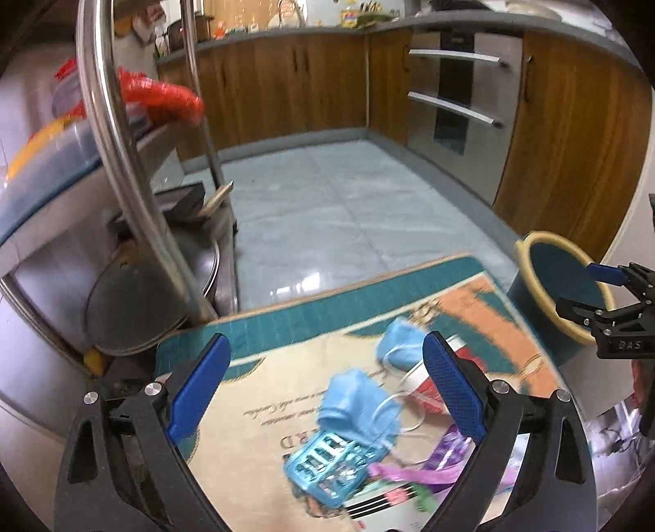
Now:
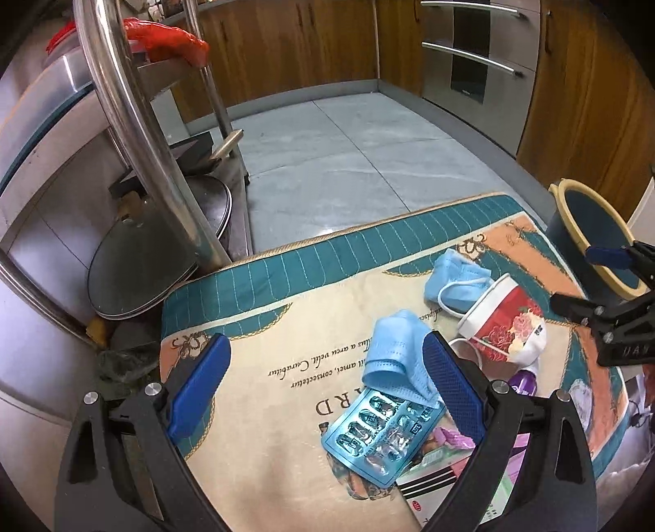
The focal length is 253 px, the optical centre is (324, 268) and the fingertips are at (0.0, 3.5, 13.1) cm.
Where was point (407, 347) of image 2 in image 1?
[352, 400]
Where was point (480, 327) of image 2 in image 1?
[420, 383]
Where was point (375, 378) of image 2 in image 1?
[327, 422]
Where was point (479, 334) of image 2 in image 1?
[418, 390]
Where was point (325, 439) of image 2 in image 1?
[286, 467]
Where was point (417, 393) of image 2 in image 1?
[362, 435]
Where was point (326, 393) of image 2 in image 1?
[290, 431]
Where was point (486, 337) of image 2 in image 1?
[424, 392]
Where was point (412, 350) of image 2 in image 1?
[358, 402]
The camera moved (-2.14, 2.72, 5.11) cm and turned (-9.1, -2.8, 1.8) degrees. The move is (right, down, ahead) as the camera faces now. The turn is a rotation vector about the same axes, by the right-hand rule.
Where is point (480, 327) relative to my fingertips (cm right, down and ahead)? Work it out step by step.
In image 1: (420, 383)
Lens distortion: too large to triangulate
Estimated depth: about 17.4 cm
Right of the camera: about 12.8 cm
Down from the camera: about 4.8 cm
From the fingertips = (right, down, depth) - fingertips = (12.8, 4.8, 17.4) - (0.0, 3.5, 13.1) = (12.8, 1.3, 4.3) cm
If I closed now, would that point be between the fingertips? no
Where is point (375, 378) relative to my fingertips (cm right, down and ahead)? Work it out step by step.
In image 1: (327, 422)
Lens distortion: too large to triangulate
Estimated depth: about 17.4 cm
Right of the camera: about 3.8 cm
Down from the camera: about 8.2 cm
From the fingertips = (right, down, depth) - fingertips = (3.8, 8.2, 17.4) - (0.0, 3.5, 13.1) = (3.8, 4.7, 4.3) cm
If I closed now, would that point be between the fingertips? no
